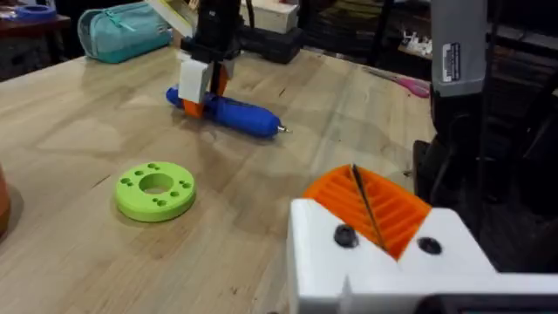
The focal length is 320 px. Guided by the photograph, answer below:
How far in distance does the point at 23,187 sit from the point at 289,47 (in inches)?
24.76

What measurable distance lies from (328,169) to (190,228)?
22.2 centimetres

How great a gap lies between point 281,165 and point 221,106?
14.3 cm

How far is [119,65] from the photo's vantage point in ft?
2.142

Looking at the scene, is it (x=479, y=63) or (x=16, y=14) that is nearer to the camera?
(x=479, y=63)

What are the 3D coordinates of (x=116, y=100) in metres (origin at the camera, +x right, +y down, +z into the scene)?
(-0.273, -0.102, 0.543)

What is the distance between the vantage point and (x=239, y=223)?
1.184ft

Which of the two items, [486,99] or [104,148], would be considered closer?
[486,99]

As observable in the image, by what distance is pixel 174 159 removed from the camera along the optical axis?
1.441 ft

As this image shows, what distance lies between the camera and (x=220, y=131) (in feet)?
1.683

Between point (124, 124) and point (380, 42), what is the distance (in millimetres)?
1382

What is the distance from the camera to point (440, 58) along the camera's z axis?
37.9 centimetres

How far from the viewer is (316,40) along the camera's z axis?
1.642 meters

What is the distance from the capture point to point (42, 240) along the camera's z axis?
307 mm

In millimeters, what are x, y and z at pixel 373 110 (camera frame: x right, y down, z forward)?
(204, -105, 668)

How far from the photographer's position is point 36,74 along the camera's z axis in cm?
57.2

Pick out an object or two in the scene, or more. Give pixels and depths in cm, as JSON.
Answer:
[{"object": "disc", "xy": [155, 189], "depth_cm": 37.9}, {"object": "screwdriver", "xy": [234, 114], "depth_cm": 50.5}]

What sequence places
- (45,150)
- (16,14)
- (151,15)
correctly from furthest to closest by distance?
(16,14), (151,15), (45,150)
